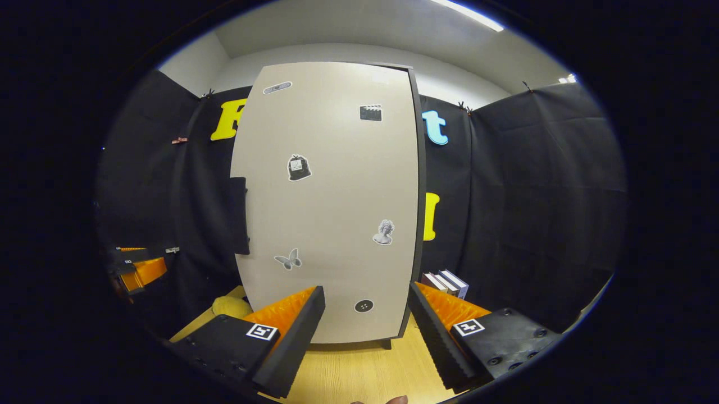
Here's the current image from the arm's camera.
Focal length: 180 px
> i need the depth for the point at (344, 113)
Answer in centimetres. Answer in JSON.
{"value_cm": 27.2}
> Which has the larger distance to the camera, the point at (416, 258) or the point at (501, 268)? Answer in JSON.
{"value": "point at (501, 268)"}
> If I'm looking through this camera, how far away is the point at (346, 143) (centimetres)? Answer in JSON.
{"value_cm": 27.6}
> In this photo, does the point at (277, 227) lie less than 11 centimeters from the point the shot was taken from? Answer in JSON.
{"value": false}
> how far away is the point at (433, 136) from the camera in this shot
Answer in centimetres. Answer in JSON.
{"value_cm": 86.3}
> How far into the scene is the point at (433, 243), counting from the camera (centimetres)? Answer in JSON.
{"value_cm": 88.5}
